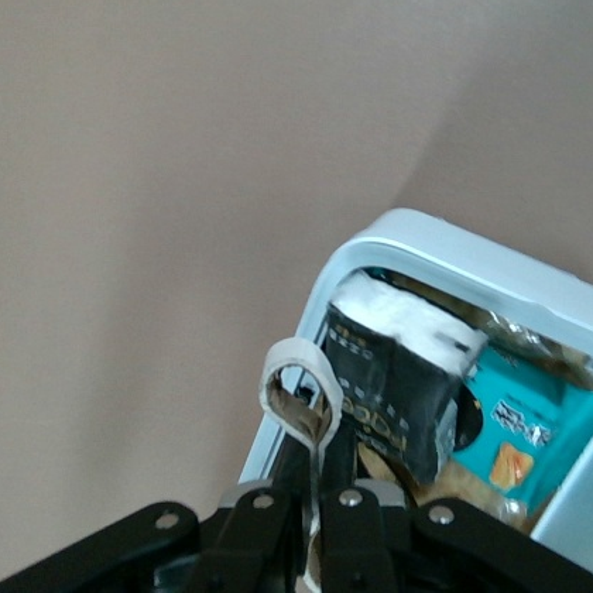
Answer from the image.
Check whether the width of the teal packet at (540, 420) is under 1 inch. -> No.
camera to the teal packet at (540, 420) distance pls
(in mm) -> Roughly 214 millimeters.
